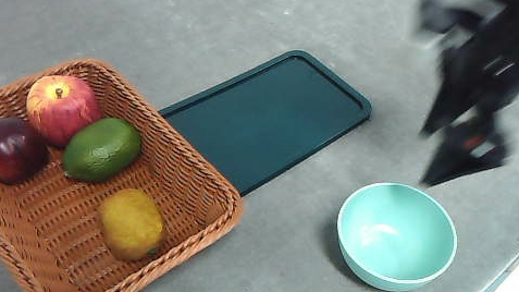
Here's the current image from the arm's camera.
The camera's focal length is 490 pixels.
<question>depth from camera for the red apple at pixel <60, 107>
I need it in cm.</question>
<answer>about 50.5 cm</answer>
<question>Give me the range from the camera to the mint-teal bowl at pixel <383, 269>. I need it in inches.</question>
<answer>about 20.6 in</answer>
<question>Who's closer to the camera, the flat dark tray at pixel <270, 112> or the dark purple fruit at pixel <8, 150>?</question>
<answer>the dark purple fruit</answer>
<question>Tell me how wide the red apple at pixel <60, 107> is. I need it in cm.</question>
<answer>about 7.1 cm</answer>
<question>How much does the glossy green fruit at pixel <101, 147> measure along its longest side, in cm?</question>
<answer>about 8.3 cm</answer>
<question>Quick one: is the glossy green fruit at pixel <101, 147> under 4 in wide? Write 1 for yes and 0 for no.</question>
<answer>1</answer>
